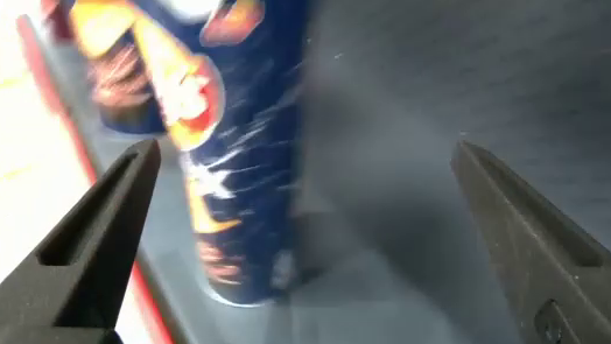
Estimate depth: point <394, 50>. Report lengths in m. 0.371m.
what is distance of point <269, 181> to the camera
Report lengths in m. 0.156m.
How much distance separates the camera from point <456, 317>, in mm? 250mm.
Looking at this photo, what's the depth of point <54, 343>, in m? 0.058m.
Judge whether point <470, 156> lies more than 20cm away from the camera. Nope.
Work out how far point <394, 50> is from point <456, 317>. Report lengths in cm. 24.2cm.
